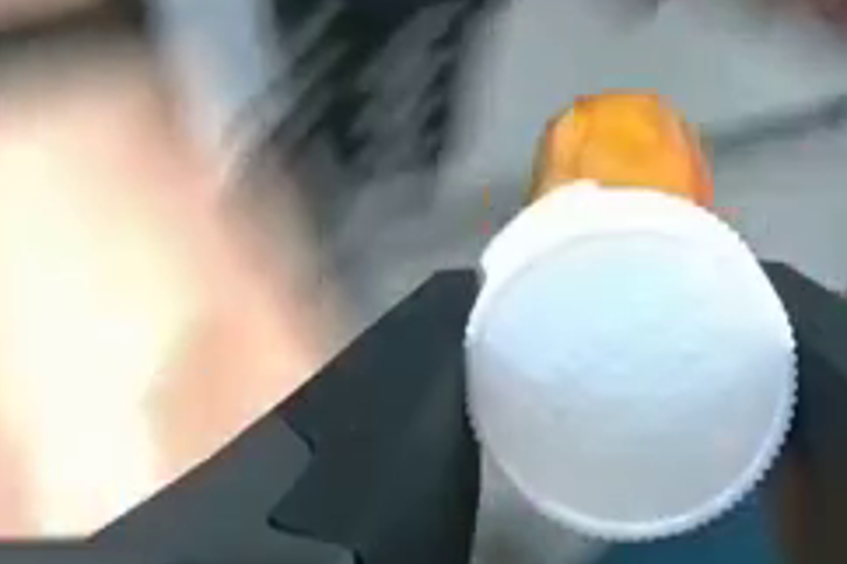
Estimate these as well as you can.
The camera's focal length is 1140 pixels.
Does the small white cap measure less than 0.5 in from side to side? Reply YES or NO.
NO

If I'm looking through this camera, how far away is the small white cap? Tell me briefly.
About 3.3 in from the camera.

